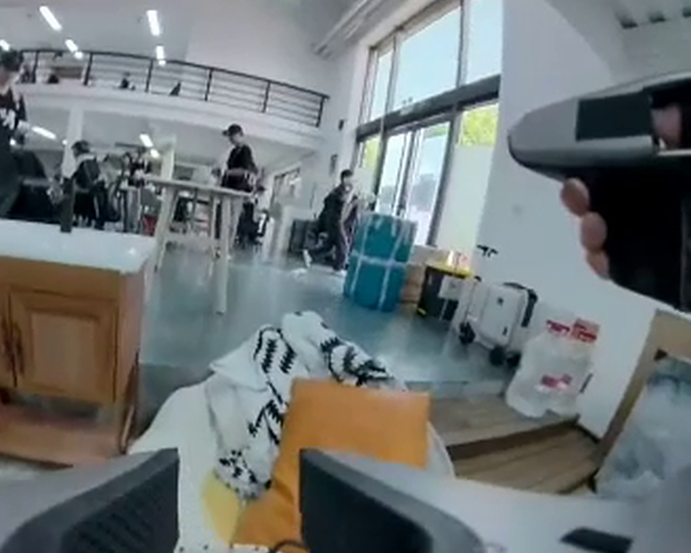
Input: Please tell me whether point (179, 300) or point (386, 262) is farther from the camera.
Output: Point (386, 262).
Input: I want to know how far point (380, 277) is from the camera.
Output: It's 10.5 feet away.
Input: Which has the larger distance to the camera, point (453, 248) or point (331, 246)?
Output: Point (331, 246) is further away.
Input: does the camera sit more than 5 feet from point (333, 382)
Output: no
